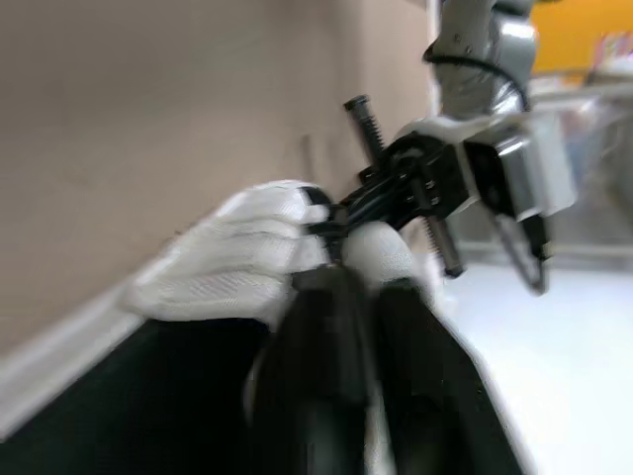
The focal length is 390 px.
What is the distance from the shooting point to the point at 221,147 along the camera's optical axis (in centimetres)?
15.5

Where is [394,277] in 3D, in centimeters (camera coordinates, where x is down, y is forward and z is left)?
(0.9, 8.8, -1.8)

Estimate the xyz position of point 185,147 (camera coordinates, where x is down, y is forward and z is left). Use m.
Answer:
(-0.033, 0.136, 0.047)

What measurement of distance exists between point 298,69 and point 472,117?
0.13m

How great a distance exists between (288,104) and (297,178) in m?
0.04

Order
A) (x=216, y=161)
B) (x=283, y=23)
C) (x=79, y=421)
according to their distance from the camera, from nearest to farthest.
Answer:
1. (x=79, y=421)
2. (x=216, y=161)
3. (x=283, y=23)

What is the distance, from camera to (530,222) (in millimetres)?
191

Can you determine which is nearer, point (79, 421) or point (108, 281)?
point (79, 421)

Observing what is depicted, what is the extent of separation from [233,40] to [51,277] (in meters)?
0.12

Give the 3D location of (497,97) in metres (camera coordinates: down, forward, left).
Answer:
(-0.094, 0.249, -0.118)

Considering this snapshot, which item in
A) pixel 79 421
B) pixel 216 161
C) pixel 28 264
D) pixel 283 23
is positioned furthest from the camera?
pixel 283 23

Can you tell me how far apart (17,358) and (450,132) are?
209mm

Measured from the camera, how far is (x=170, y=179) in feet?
0.43

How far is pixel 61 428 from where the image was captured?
0.06 m

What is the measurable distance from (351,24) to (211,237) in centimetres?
23.7

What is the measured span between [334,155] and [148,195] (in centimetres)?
17.0

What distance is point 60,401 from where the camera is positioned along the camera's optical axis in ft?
0.22

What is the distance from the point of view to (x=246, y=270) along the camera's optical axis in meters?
0.10

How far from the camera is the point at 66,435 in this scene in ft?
0.20

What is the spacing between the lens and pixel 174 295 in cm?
9.8

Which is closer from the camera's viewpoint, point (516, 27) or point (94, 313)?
point (94, 313)

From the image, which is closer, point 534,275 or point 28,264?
point 28,264

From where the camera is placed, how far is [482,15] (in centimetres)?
24.1
